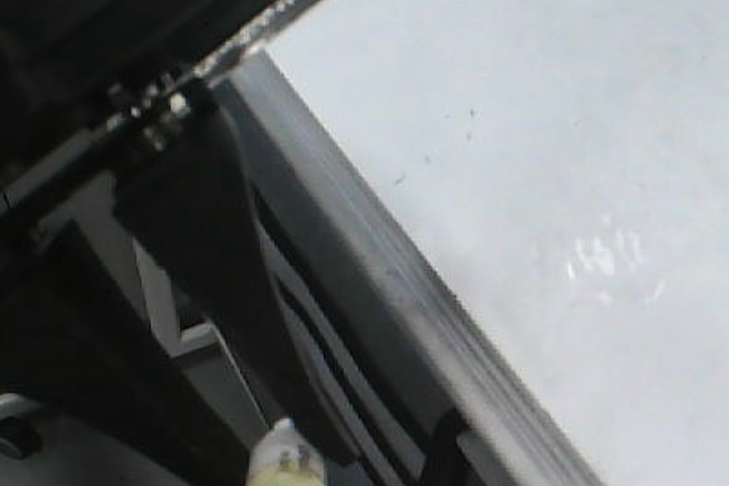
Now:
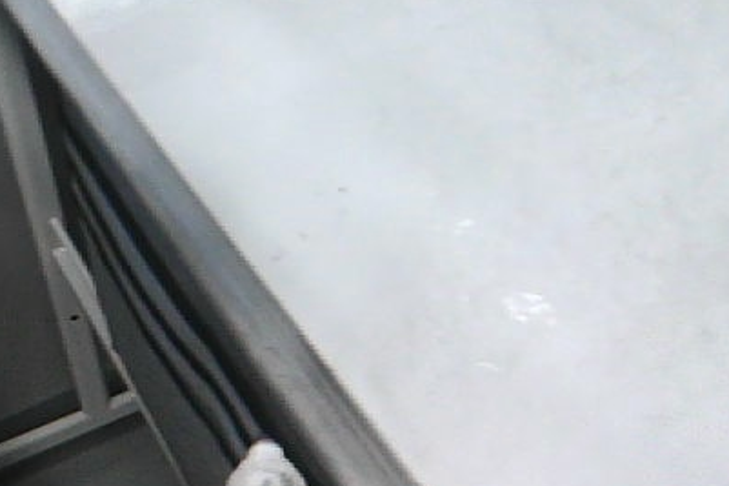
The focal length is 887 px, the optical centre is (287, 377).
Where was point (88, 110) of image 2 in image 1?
hidden
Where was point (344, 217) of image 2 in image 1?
[473, 142]
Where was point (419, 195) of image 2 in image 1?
[555, 120]
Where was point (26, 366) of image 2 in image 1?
hidden
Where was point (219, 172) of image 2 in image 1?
[339, 94]
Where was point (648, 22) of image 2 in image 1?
out of view
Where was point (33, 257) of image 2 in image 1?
hidden
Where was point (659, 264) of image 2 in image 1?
out of view
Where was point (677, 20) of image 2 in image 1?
out of view
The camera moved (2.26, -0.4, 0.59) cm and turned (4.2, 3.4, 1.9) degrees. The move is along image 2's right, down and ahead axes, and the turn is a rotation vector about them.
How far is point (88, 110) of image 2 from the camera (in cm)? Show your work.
In image 1: hidden, so can't triangulate
Depth by eye: about 40.1 cm
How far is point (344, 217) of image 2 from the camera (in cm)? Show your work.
In image 1: (473, 142)
Lens distortion: small
With the camera's turn undone = (473, 142) rotated by (-4.2, -3.4, -1.9) degrees = (409, 207)
Parallax in x = 409 - 344 = 65 px
Pixels from centre = 409 - 287 = 122 px
Depth = (focal length * move right - pixels from centre * move ahead) / parallax = (887 * 2.26 - 122 * 0.59) / 65 = (2004.62 - 71.98) / 65 = 1932.64 / 65 = 29.7 cm
